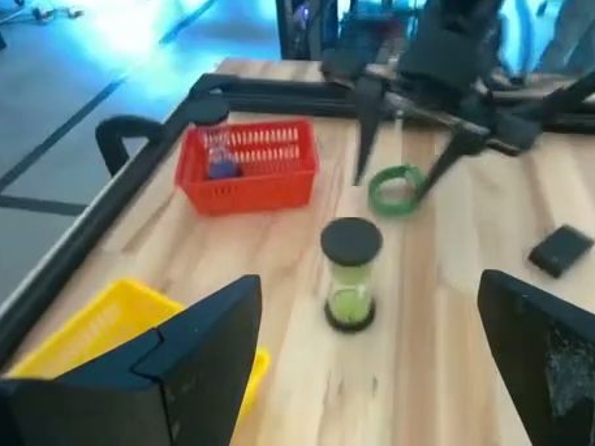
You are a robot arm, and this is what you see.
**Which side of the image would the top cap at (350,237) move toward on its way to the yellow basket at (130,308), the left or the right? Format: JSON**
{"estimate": "left"}

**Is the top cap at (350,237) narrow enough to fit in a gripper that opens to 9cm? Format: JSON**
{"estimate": true}

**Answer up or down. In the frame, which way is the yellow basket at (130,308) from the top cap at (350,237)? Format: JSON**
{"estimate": "down"}

